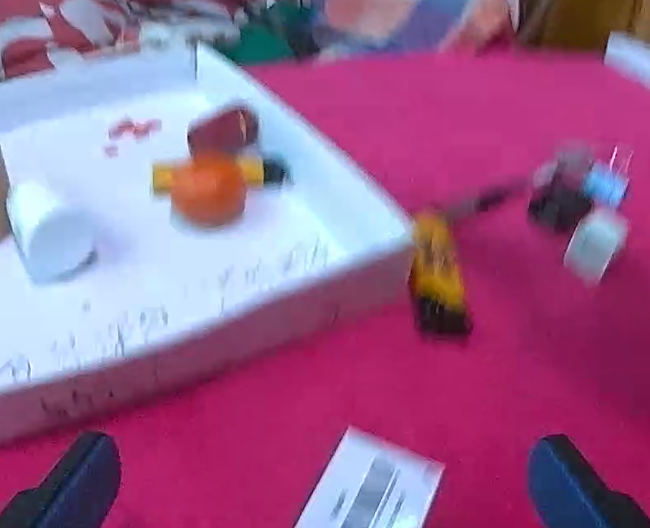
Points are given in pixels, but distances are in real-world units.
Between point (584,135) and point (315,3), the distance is 19.7 in.
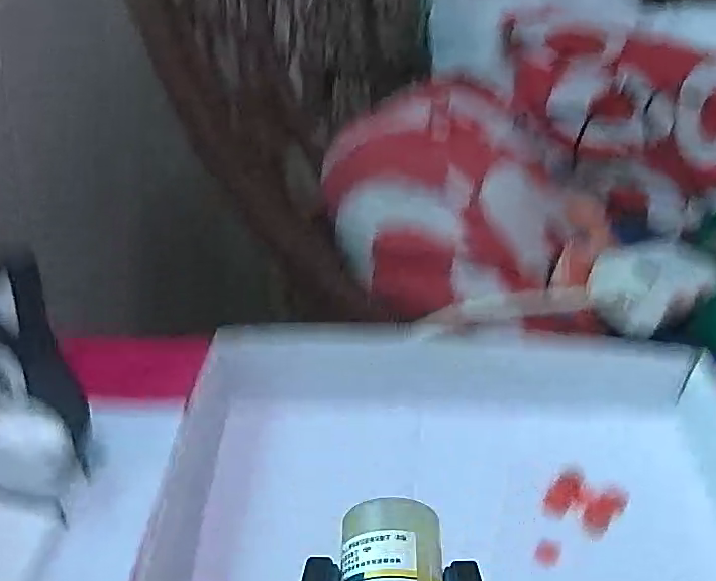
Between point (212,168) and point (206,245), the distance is 22.8 in.
